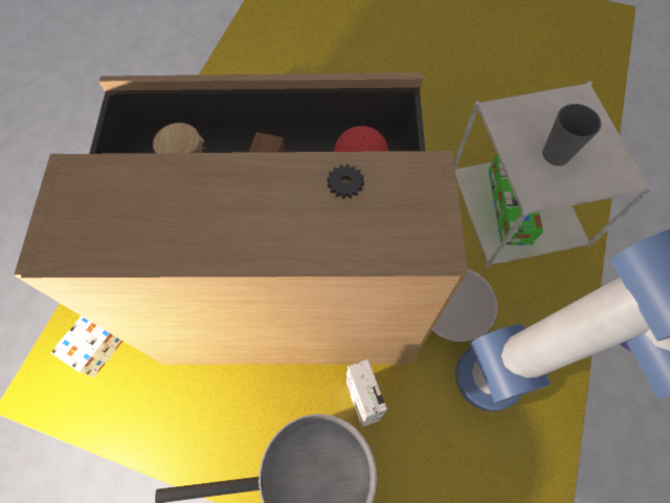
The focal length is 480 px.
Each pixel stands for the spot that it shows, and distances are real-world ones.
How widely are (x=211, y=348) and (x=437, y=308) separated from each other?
0.436m

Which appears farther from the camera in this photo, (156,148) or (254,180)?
(156,148)

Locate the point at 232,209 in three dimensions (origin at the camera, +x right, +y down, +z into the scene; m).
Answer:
(-0.127, -0.053, 0.597)

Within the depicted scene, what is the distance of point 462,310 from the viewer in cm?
104.8

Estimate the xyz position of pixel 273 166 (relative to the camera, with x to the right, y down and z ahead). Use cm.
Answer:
(-7.9, -11.0, 62.3)

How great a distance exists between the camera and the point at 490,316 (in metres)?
1.000

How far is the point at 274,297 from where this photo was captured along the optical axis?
62.3 cm

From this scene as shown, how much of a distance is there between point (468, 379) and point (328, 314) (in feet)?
1.359

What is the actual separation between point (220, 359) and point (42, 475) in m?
0.986

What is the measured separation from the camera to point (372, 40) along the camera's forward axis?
139.5 cm

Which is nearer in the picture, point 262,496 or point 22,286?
point 262,496

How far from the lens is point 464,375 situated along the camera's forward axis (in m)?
0.960

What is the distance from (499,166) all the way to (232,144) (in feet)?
2.106

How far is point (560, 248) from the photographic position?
1101mm

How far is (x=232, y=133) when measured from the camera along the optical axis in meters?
0.791

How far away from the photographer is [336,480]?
91.2cm

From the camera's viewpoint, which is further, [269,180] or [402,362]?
[402,362]

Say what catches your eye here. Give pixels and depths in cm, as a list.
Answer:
- gear (345,188): 59.9 cm
- box (87,347): 96.2 cm
- cup (567,143): 84.2 cm
